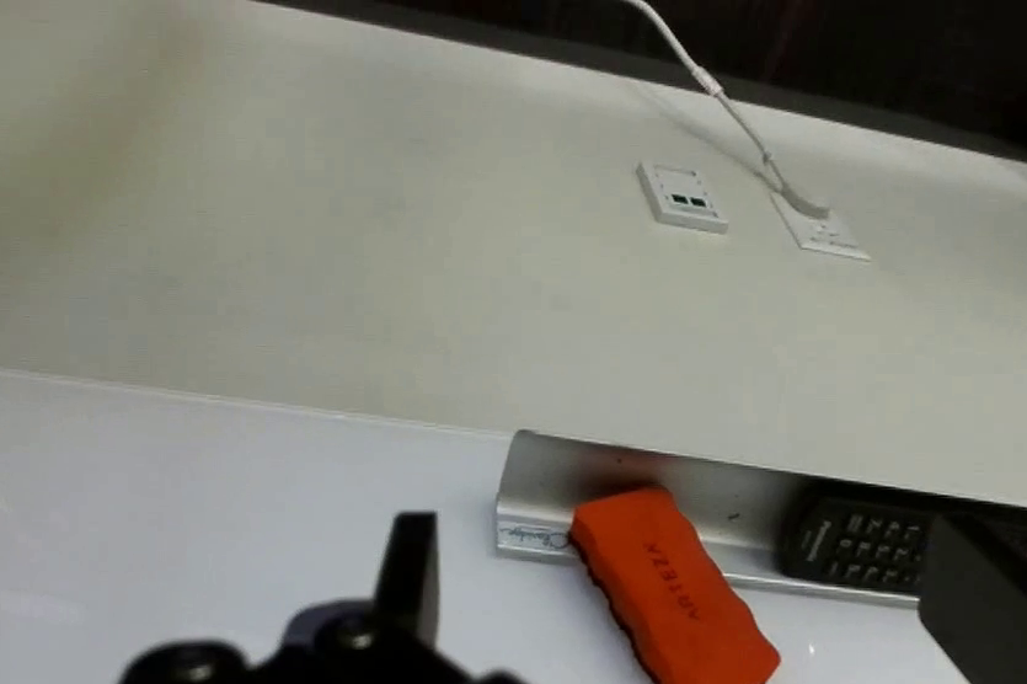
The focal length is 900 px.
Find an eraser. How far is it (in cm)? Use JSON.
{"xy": [706, 653], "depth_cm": 40.3}
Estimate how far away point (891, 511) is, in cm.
46.7
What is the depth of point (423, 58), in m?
1.030
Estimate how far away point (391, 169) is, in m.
0.794
